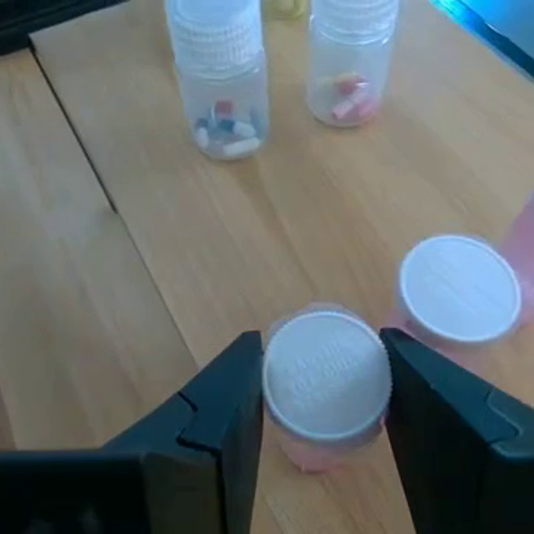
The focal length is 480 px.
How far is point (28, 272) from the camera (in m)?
0.346
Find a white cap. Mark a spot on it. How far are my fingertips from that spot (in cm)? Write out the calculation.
Where the fingertips would meet: at (327, 349), depth ~ 10.9 cm
White cap: at (459, 288), depth ~ 10.4 cm
Ahead = object depth - fingertip depth = 10.4 - 10.9 = -0.5 cm
Right of the fingertips ~ 2.8 cm
Down from the fingertips ~ -1.4 cm
Straight-line distance = sqrt(ahead**2 + right**2 + down**2) = sqrt((-0.5)**2 + 2.8**2 + (-1.4)**2) = 3.2 cm
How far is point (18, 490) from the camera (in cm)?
3.5
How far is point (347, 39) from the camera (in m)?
0.175
